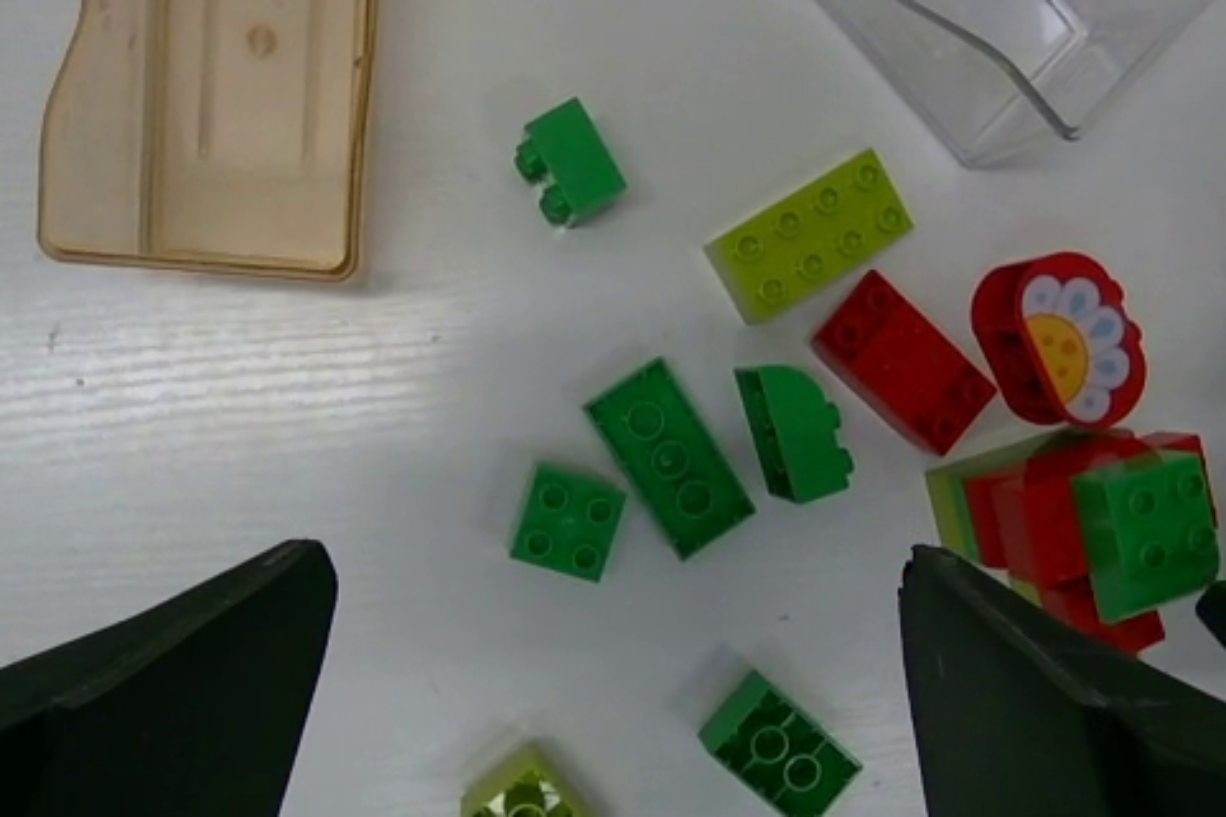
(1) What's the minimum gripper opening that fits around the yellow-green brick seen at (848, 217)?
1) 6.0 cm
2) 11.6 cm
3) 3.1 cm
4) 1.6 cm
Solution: 3
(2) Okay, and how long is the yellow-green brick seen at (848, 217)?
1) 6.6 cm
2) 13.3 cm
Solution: 1
